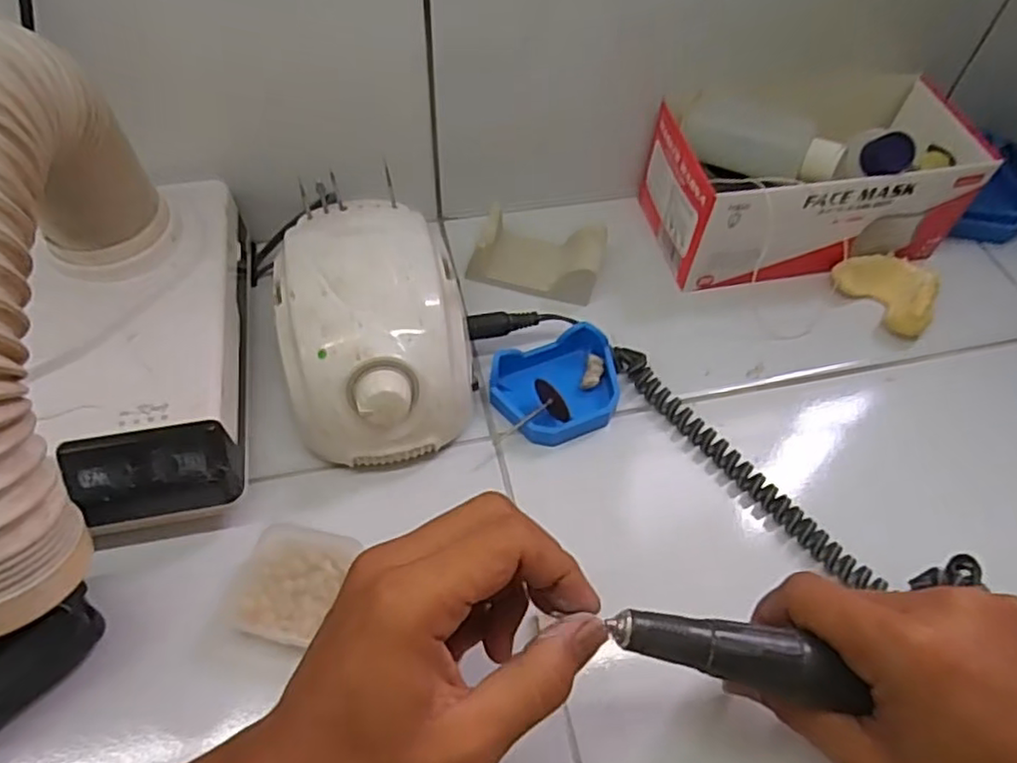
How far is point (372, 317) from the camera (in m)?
0.35
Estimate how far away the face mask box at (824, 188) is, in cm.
47.3
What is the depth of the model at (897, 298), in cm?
46.4
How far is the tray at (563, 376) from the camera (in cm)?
41.4
